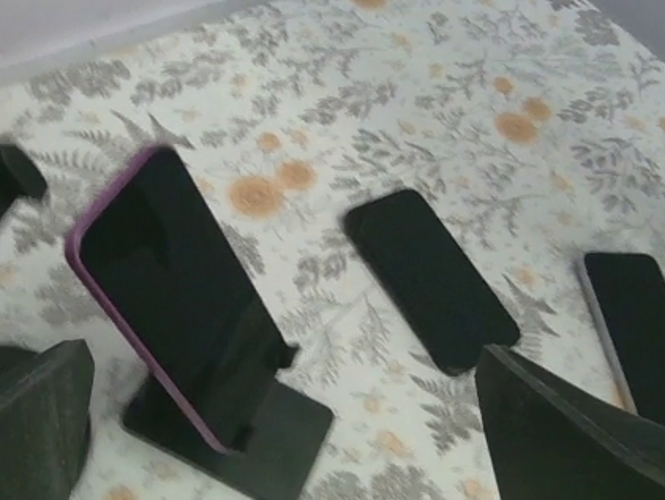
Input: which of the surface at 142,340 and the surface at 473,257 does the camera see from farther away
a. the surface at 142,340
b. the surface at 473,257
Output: b
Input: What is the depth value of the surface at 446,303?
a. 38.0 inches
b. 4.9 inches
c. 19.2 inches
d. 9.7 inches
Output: c
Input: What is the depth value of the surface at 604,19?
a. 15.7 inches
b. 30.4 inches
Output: b
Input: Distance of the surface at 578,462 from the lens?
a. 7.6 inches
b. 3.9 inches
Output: b
